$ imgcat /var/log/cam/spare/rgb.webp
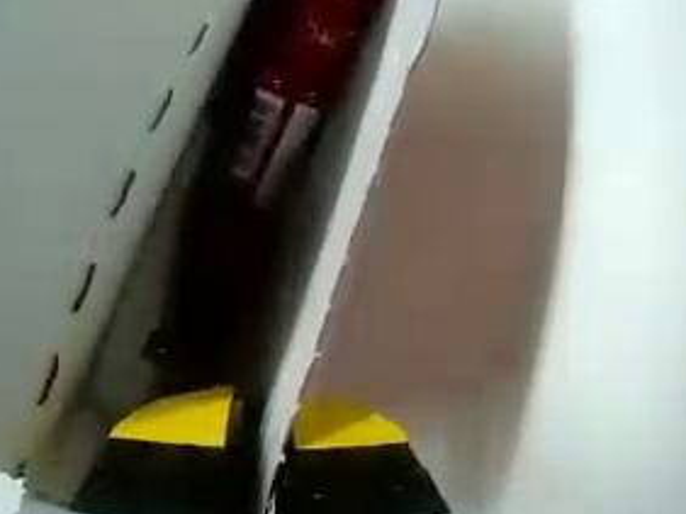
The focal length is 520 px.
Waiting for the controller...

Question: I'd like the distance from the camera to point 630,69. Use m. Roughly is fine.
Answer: 0.16 meters.

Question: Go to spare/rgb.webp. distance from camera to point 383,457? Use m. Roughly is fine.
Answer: 0.09 meters.

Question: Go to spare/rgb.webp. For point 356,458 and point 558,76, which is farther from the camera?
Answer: Point 558,76.

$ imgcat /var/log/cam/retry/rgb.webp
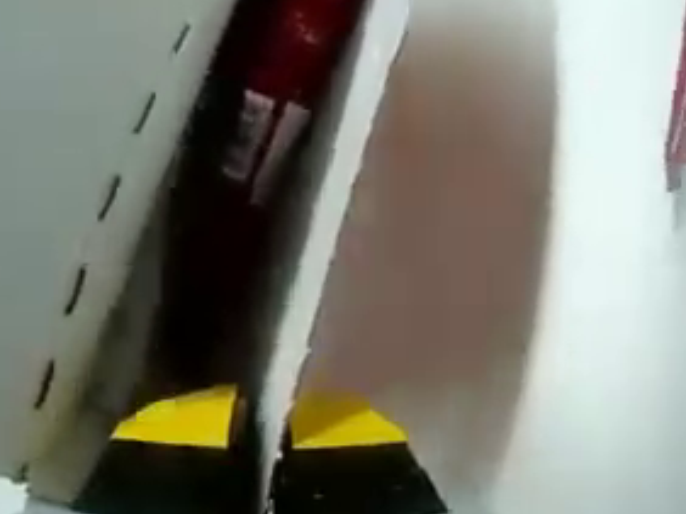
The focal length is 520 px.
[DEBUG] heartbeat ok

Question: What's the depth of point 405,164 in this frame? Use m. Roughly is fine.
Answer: 0.21 meters.

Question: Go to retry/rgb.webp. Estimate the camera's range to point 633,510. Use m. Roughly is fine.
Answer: 0.12 meters.

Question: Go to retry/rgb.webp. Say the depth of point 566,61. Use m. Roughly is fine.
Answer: 0.18 meters.

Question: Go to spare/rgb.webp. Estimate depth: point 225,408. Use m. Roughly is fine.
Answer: 0.10 meters.

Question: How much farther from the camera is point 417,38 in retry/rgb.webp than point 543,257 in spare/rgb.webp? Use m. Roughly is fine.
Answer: 0.06 meters.

